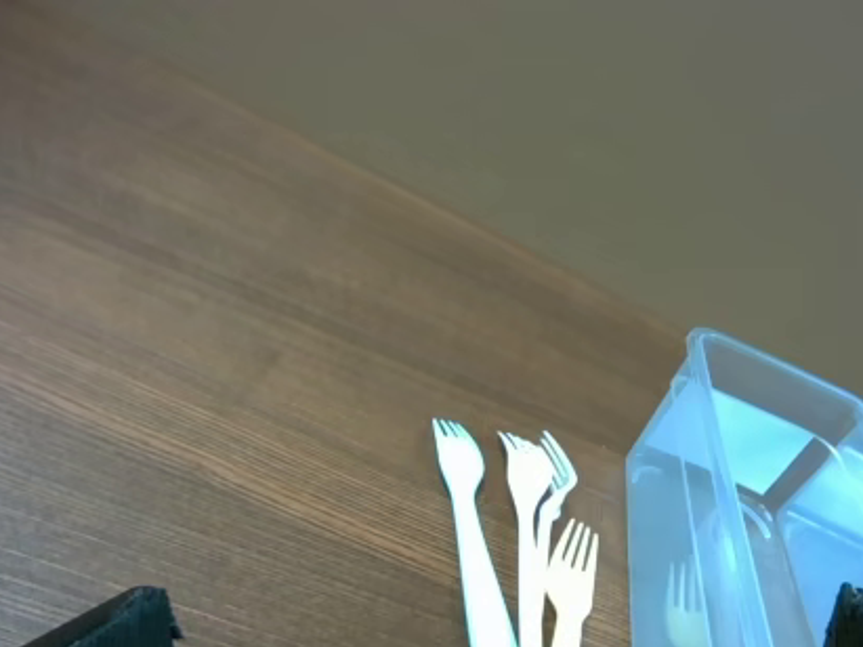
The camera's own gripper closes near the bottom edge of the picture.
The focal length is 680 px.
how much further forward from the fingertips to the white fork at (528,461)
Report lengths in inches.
9.6
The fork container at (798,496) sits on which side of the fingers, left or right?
right
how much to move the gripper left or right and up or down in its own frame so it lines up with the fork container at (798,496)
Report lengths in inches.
8.0 right and 8.1 down
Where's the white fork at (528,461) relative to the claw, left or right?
right
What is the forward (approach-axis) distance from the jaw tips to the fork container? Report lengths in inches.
12.4
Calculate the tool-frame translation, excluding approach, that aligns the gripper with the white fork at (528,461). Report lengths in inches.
0.5 right and 5.2 down
